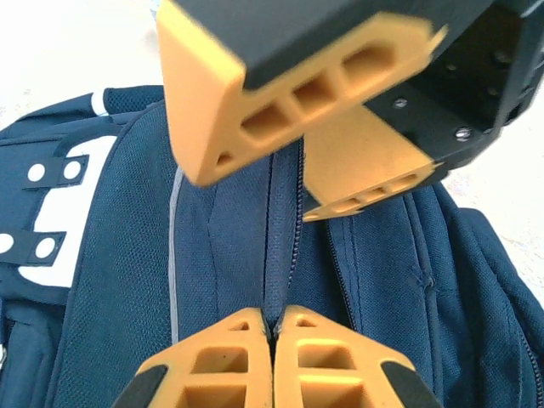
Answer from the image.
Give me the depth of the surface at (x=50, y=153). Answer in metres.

0.267 metres

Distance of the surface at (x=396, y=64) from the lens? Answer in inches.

2.5 inches

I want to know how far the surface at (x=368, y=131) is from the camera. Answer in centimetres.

12.9 centimetres

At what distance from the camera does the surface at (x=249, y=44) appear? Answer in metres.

0.059 metres

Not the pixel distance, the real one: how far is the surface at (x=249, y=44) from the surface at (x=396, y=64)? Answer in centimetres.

2.8 centimetres

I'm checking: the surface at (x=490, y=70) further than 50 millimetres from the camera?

Yes

